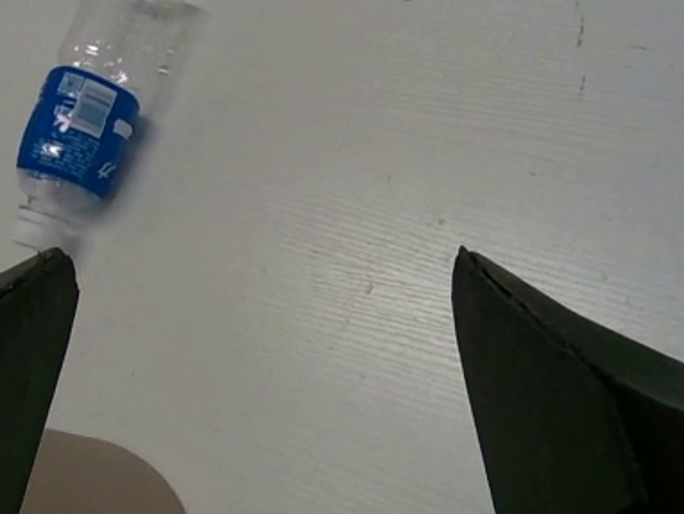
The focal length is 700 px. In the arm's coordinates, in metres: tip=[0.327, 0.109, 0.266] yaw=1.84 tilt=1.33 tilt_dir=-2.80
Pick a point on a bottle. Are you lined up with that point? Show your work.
Bottle: pixel (135, 17)
Spot straight below the gripper: (420, 416)
Error right in the image ~ -0.192 m
Error up in the image ~ 0.292 m
Image right, in the arm's axes = (cos(yaw), sin(yaw)) = (cos(1.84), sin(1.84)) = (-0.266, 0.964)
Image up, in the arm's axes = (-sin(yaw), cos(yaw)) = (-0.964, -0.266)
Move = error right * image right + error up * image up = -0.192 * (-0.266, 0.964) + 0.292 * (-0.964, -0.266) = (-0.230, -0.263) m
Goal = tip + move = (0.327, 0.109) + (-0.230, -0.263) = (0.097, -0.154) m
Length of the move = sqrt((-0.230)**2 + (-0.263)**2) = 0.349 m
Lined up (within 0.02 m)? 0.349 >= 0.02, so no
